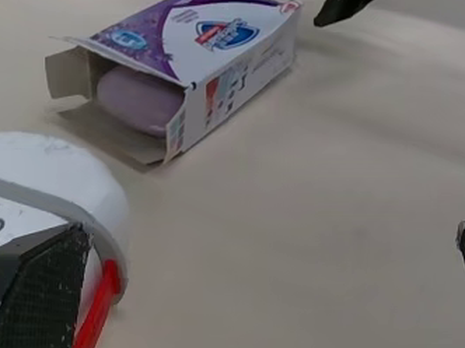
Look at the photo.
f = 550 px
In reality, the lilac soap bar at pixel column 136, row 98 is 21 millimeters wide.
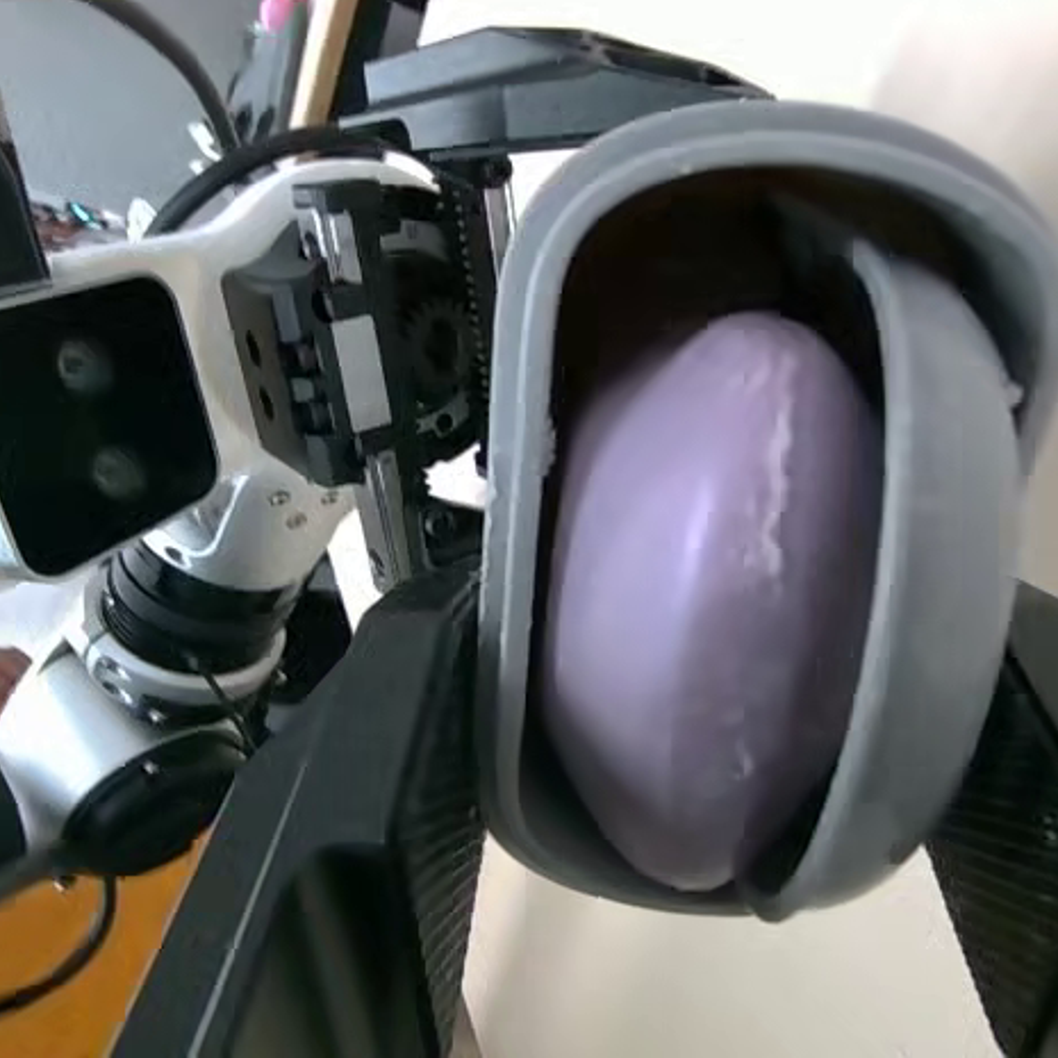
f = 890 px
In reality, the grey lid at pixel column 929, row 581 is 37 millimeters wide.
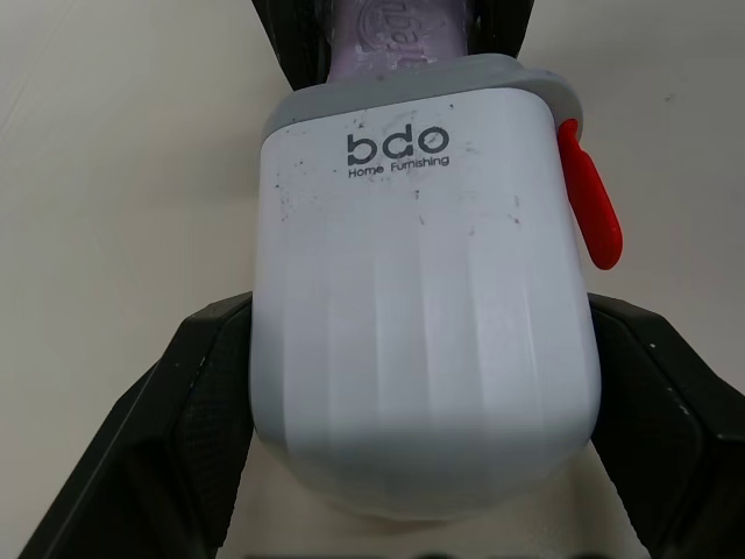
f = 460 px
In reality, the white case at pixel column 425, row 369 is 57 millimeters wide.
